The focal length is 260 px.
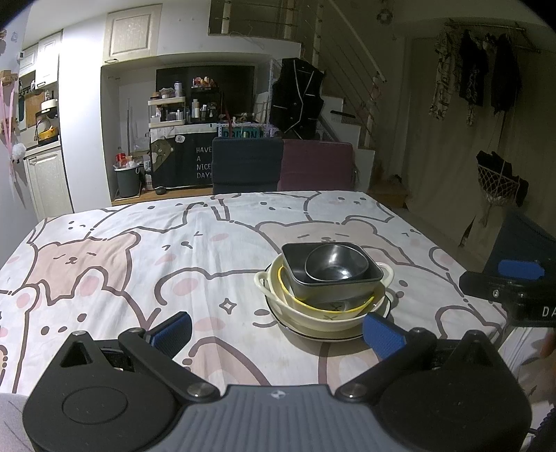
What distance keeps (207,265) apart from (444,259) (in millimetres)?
578

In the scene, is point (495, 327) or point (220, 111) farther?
point (220, 111)

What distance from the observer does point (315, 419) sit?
51 millimetres

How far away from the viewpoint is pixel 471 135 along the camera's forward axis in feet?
5.78

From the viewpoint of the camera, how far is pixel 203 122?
199.8 centimetres

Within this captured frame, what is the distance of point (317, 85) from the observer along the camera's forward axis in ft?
6.25

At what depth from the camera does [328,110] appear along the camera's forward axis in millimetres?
2094

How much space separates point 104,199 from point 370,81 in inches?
109.36

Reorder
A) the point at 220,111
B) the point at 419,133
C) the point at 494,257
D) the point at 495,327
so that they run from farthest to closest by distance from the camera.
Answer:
the point at 419,133 → the point at 220,111 → the point at 494,257 → the point at 495,327

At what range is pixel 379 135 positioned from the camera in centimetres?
262.0

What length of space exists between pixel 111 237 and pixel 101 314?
0.28 meters

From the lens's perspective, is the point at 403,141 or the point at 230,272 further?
the point at 403,141

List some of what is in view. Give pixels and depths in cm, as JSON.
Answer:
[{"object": "cartoon bear cloth", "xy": [138, 264], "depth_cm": 48.3}, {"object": "maroon chair", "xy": [316, 165], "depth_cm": 218.4}, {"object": "dark square dish", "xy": [295, 274], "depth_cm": 35.9}, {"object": "cream two-handled bowl", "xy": [321, 322], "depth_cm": 31.5}, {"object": "dark blue chair", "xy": [246, 165], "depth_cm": 137.4}, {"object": "small dark round bowl", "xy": [335, 266], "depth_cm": 39.4}]

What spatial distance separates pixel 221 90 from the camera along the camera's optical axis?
2033 mm

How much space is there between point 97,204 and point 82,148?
54.6 cm

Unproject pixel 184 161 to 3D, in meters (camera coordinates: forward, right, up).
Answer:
(2.110, -0.830, 0.830)

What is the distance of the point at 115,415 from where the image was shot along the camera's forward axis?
4.4cm

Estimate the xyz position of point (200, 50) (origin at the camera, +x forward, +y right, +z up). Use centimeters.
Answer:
(152.5, -61.0, 161.9)
